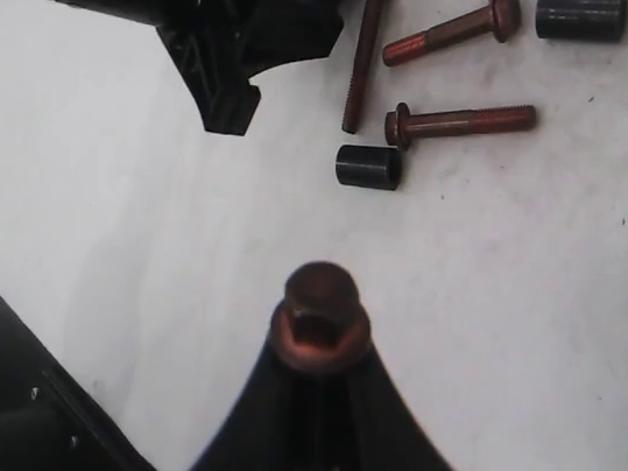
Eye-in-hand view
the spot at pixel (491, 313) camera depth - 25.0 cm
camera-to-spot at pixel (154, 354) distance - 39.7 cm
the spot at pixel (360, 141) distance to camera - 28.5 cm
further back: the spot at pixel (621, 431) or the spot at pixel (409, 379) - The spot at pixel (409, 379)
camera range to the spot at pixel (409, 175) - 26.9 cm
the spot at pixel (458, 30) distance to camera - 24.4 cm
